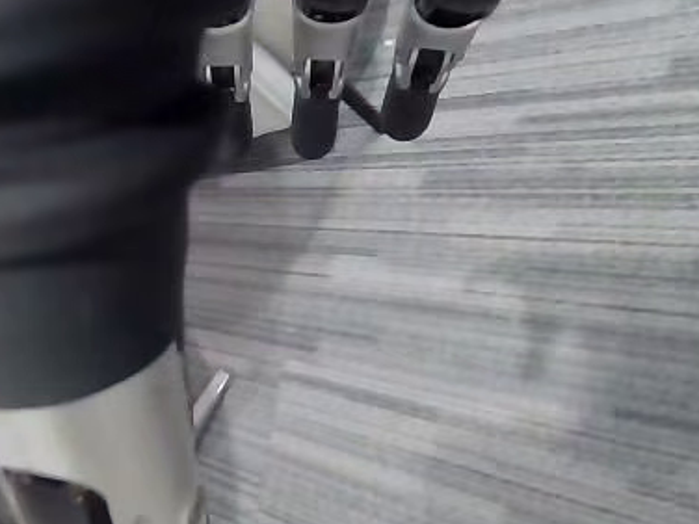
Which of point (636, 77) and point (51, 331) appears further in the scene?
point (636, 77)

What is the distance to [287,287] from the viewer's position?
2.440ft

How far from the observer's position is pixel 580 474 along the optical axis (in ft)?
1.80

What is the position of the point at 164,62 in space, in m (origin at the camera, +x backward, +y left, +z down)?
(-0.043, 0.015, -0.016)

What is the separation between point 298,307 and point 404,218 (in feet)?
0.57

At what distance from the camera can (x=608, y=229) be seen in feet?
1.94

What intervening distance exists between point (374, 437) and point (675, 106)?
0.44m

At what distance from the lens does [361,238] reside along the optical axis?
71.1 cm

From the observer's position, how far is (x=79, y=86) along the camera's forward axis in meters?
0.04

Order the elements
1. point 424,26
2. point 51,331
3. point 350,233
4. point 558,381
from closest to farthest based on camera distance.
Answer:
point 51,331, point 424,26, point 558,381, point 350,233

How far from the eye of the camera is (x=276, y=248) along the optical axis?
0.77m

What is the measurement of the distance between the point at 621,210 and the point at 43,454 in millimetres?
610

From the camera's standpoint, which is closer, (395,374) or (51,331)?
(51,331)

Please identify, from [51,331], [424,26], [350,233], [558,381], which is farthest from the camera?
[350,233]

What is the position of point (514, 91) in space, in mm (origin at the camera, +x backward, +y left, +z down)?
(-665, -173, -185)

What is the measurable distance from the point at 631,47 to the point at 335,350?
0.43m

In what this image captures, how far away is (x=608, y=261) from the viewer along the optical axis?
583 mm

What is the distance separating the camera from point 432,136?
0.70 meters

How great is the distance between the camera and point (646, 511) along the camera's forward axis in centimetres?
52.2

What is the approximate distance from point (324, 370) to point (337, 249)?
153 millimetres

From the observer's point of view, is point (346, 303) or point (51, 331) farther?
point (346, 303)

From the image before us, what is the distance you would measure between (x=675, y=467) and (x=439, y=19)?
52.9 cm

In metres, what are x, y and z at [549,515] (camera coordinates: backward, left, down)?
(-0.551, -0.179, 0.234)
